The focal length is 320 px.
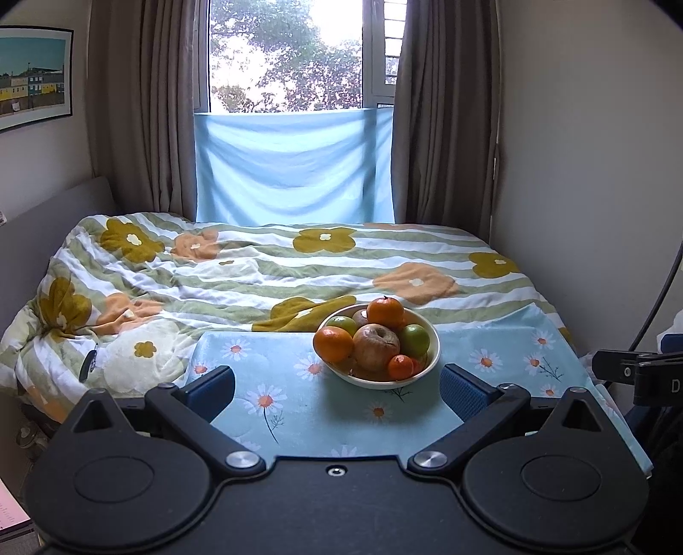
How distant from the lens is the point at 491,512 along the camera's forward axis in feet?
0.139

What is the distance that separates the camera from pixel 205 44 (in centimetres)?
121.1

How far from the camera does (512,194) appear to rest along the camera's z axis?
1326 millimetres

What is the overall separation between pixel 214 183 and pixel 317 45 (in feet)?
3.222

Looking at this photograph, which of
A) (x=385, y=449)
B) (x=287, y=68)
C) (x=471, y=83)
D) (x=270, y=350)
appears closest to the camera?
(x=385, y=449)

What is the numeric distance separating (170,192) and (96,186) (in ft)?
1.467

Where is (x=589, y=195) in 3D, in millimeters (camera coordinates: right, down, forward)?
(896, -357, 818)

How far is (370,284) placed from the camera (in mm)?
1068

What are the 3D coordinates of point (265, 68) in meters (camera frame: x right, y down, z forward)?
(-0.383, -1.234, 1.376)

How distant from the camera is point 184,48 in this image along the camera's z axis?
109.3cm

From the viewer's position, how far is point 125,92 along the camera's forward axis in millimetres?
1138

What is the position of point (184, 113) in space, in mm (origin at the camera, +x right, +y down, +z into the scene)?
(-792, -952, 1320)

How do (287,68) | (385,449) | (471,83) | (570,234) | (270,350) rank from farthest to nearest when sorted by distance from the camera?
1. (287,68)
2. (471,83)
3. (570,234)
4. (270,350)
5. (385,449)

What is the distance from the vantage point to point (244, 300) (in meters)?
1.002

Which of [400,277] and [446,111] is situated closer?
[400,277]

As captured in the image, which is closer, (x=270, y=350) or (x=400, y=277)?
(x=270, y=350)

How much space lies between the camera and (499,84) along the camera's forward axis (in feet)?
3.918

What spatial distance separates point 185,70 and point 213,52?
0.253 m

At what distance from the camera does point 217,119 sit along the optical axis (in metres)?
1.468

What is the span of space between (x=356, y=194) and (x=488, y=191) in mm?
739

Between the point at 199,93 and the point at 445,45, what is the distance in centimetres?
131.9

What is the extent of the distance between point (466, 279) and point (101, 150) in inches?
76.73

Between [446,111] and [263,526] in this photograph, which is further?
[446,111]
